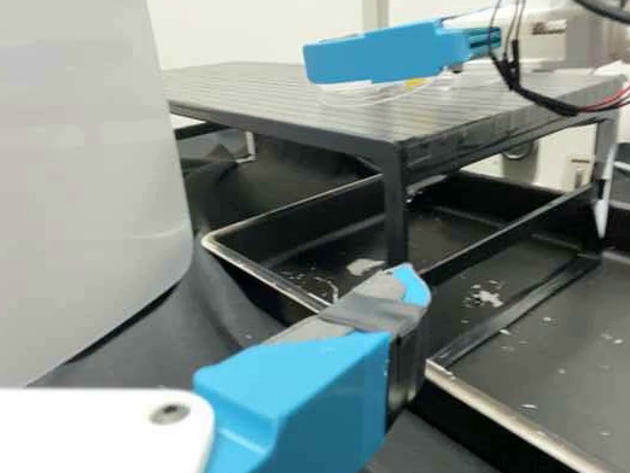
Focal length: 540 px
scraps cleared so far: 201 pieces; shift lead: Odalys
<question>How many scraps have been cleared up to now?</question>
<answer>201 pieces</answer>
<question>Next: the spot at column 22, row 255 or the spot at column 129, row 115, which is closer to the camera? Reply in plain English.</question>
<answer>The spot at column 22, row 255 is nearer the lens.</answer>
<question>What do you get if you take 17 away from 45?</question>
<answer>28</answer>
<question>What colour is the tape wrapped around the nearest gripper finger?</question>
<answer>Black or dark grey</answer>
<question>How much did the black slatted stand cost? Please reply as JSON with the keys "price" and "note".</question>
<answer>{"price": null, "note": "The photo can't show what the stand cost."}</answer>
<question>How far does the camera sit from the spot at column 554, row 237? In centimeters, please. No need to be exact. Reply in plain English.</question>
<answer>About 49 cm.</answer>
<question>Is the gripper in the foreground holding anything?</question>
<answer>Nothing that I can see</answer>
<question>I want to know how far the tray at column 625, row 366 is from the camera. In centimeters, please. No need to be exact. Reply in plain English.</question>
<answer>About 33 cm.</answer>
